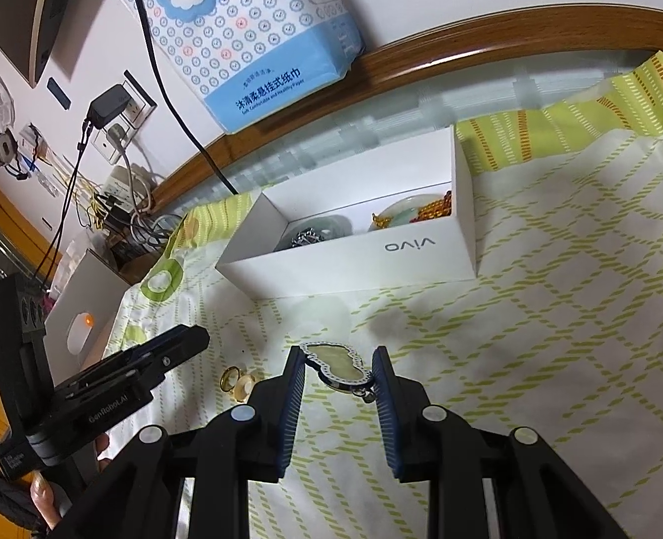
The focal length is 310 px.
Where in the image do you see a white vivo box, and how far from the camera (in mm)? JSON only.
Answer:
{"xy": [370, 259], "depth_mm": 165}

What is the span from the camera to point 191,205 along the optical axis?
51.4 centimetres

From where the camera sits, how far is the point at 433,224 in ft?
0.437

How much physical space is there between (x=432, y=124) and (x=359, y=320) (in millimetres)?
220

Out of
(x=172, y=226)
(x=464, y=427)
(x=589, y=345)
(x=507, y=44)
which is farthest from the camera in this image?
(x=172, y=226)

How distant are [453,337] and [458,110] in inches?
8.96

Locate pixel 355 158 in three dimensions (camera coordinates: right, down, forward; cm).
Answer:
(1.8, -8.5, 22.3)

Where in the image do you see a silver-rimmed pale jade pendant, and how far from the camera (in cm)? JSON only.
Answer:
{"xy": [338, 368], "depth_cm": 12.1}

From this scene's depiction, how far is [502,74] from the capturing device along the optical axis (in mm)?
200

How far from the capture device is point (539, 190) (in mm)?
159

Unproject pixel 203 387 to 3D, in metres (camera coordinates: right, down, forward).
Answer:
(-0.103, 0.094, 0.217)

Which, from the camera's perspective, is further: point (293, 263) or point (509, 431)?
point (293, 263)

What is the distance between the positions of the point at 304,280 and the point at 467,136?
0.580 feet

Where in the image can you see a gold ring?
(231, 381)

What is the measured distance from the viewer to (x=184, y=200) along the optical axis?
508 mm

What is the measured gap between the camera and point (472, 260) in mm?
148

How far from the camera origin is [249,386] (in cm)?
19.1

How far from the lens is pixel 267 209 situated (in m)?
0.282

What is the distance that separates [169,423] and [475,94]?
0.404 metres

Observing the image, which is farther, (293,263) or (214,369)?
(214,369)
